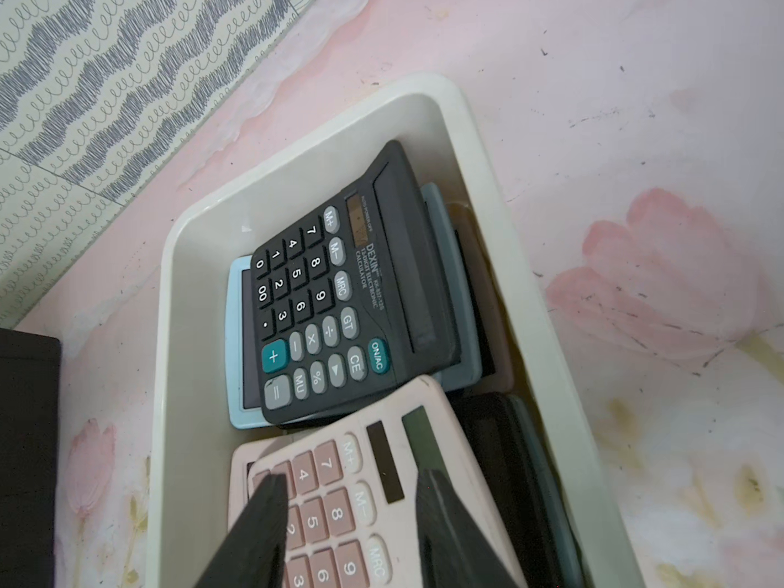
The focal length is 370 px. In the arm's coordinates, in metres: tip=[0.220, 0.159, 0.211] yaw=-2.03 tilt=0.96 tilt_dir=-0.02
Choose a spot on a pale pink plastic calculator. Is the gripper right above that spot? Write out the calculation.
Pale pink plastic calculator: pixel (340, 523)
Where the gripper would land: (473, 464)
Error right in the picture ≈ -0.060 m
Error up in the picture ≈ -0.025 m
Picture right, in the arm's axes = (cos(yaw), sin(yaw)) = (cos(-2.03), sin(-2.03)) = (-0.443, -0.896)
Picture up, in the arm's axes = (-sin(yaw), cos(yaw)) = (0.896, -0.443)
Move = error right · picture right + error up · picture up = -0.060 · (-0.443, -0.896) + (-0.025) · (0.896, -0.443) = (0.004, 0.065) m
Goal = tip + move = (0.220, 0.159) + (0.004, 0.065) = (0.224, 0.224) m
Distance to move = √(0.004² + 0.065²) = 0.065 m
Lined up (within 0.02 m)? 0.065 ≥ 0.02, so no
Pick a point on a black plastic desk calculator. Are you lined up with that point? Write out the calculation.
Black plastic desk calculator: pixel (342, 293)
Where the gripper would land: (473, 464)
Error right in the picture ≈ -0.054 m
Error up in the picture ≈ 0.084 m
Picture right, in the arm's axes = (cos(yaw), sin(yaw)) = (cos(-2.03), sin(-2.03)) = (-0.443, -0.896)
Picture up, in the arm's axes = (-sin(yaw), cos(yaw)) = (0.896, -0.443)
Move = error right · picture right + error up · picture up = -0.054 · (-0.443, -0.896) + 0.084 · (0.896, -0.443) = (0.099, 0.011) m
Goal = tip + move = (0.220, 0.159) + (0.099, 0.011) = (0.319, 0.170) m
Distance to move = √(0.099² + 0.011²) = 0.100 m
Lined up (within 0.02 m)? 0.100 ≥ 0.02, so no
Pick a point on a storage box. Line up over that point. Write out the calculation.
Storage box: pixel (190, 415)
Where the gripper would land: (473, 464)
Error right in the picture ≈ -0.154 m
Error up in the picture ≈ 0.023 m
Picture right, in the arm's axes = (cos(yaw), sin(yaw)) = (cos(-2.03), sin(-2.03)) = (-0.443, -0.896)
Picture up, in the arm's axes = (-sin(yaw), cos(yaw)) = (0.896, -0.443)
Move = error right · picture right + error up · picture up = -0.154 · (-0.443, -0.896) + 0.023 · (0.896, -0.443) = (0.089, 0.128) m
Goal = tip + move = (0.220, 0.159) + (0.089, 0.128) = (0.309, 0.287) m
Distance to move = √(0.089² + 0.128²) = 0.156 m
Lined up before moving (within 0.02 m)? 0.156 ≥ 0.02, so no
